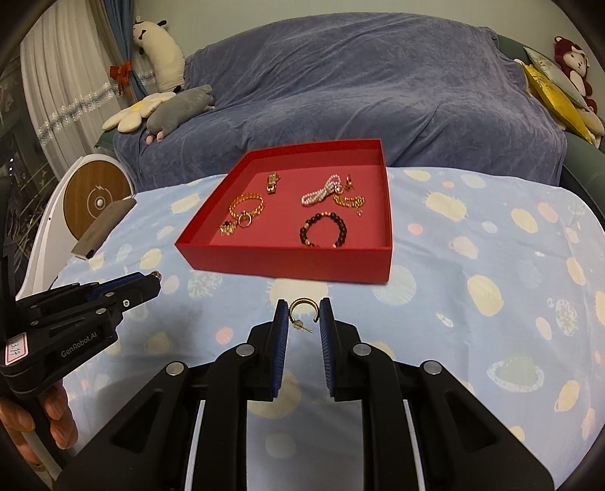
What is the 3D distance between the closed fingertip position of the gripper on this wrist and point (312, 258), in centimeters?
8.3

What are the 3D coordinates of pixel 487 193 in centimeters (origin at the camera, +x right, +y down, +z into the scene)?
(29.0, -8.2, 27.5)

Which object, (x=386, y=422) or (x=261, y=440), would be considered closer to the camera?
(x=386, y=422)

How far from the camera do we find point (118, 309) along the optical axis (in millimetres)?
105

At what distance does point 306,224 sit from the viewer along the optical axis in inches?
11.43

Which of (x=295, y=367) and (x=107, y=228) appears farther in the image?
(x=107, y=228)

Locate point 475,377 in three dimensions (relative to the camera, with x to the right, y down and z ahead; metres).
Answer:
(0.144, 0.111, 0.130)

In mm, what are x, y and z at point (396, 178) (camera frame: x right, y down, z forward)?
(148, -106, 337)

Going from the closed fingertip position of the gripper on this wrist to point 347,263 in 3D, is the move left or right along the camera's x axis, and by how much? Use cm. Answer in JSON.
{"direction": "right", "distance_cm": 3.8}

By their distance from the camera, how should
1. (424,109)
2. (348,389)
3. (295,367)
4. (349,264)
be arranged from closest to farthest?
(348,389), (295,367), (349,264), (424,109)

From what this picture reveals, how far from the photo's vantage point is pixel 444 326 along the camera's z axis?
172mm

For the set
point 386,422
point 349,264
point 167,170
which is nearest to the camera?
point 386,422

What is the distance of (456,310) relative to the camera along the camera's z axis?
17.8 cm

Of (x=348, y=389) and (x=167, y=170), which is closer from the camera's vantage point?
(x=348, y=389)

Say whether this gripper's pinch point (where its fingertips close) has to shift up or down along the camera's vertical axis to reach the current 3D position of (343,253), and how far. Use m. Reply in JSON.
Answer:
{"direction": "up", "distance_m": 0.029}

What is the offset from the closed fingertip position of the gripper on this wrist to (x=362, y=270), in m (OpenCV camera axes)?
(0.052, -0.014, 0.075)

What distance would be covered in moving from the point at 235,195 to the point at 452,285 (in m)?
0.336

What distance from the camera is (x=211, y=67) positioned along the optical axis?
1111mm

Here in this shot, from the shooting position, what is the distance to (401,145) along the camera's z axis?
67.8cm

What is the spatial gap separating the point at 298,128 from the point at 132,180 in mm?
972

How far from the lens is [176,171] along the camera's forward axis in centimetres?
94.8

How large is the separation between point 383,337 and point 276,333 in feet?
0.422

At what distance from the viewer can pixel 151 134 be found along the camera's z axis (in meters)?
0.976

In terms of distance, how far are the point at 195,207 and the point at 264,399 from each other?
0.391m

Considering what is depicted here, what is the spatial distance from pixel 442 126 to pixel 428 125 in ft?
0.165

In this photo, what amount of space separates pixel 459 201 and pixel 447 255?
0.376 ft

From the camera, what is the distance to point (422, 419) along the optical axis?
5.0cm
